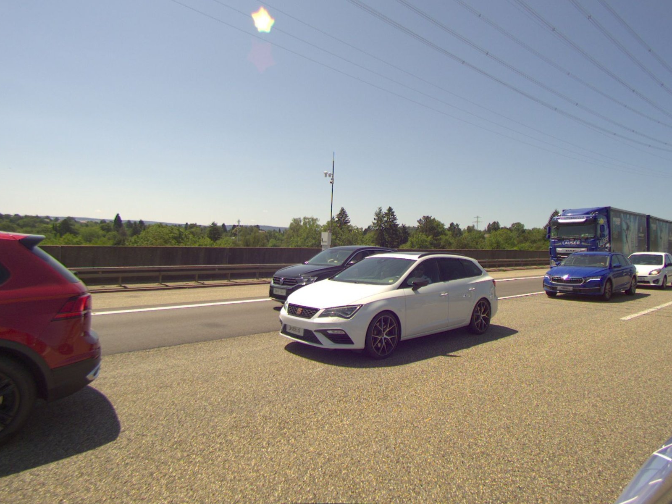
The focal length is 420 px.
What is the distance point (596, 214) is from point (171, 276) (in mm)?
21570

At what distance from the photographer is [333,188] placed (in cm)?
2076

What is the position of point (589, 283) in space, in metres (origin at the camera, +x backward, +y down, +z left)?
(-12.44, 0.90, -7.50)

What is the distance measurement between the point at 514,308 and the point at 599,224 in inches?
612

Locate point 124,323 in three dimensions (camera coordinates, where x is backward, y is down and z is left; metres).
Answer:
(-7.89, 1.31, 4.03)

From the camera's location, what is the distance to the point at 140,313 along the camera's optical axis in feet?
29.8

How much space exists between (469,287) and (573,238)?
19.4 metres

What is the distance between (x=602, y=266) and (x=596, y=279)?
0.83m

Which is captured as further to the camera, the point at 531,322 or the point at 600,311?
the point at 600,311

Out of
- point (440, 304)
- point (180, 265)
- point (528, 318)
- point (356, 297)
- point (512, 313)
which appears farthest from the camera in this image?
point (180, 265)

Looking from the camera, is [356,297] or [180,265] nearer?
[356,297]

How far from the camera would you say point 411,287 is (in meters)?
6.21

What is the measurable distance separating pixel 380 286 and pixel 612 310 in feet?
25.2

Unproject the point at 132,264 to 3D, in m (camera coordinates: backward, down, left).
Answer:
(-15.10, 0.43, 7.41)

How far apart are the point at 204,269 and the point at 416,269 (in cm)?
1079

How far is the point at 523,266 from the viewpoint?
32.5 meters

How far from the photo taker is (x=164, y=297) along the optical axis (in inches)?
476

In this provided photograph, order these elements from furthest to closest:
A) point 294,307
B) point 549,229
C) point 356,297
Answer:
1. point 549,229
2. point 294,307
3. point 356,297

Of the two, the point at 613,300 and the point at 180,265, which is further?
the point at 180,265

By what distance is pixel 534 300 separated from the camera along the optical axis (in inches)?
472

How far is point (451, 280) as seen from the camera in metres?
6.92

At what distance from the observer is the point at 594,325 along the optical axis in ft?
27.3

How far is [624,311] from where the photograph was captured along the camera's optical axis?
10165 mm
